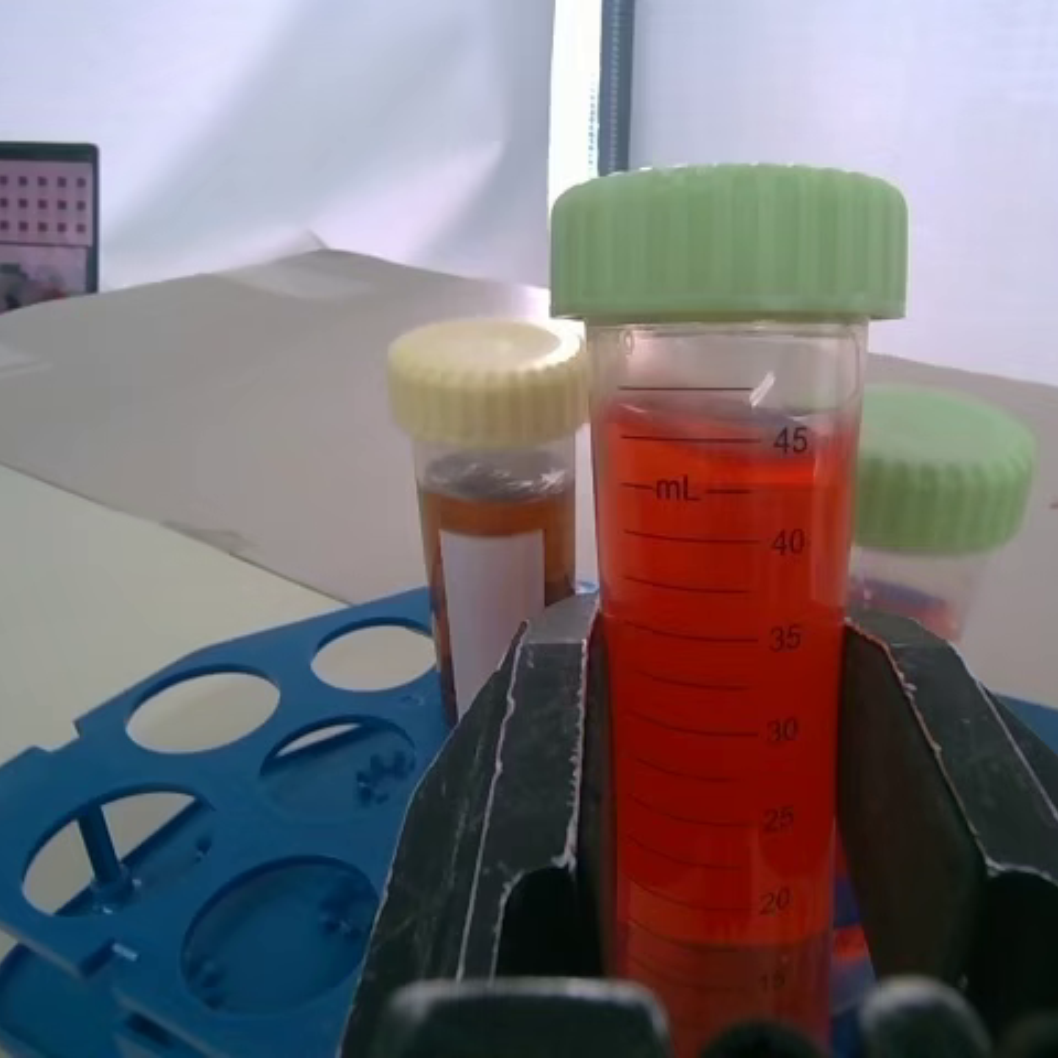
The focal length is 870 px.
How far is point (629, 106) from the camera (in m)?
0.859
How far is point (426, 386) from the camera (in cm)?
14.4
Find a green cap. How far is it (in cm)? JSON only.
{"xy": [699, 241], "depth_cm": 7.2}
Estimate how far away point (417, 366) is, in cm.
14.4
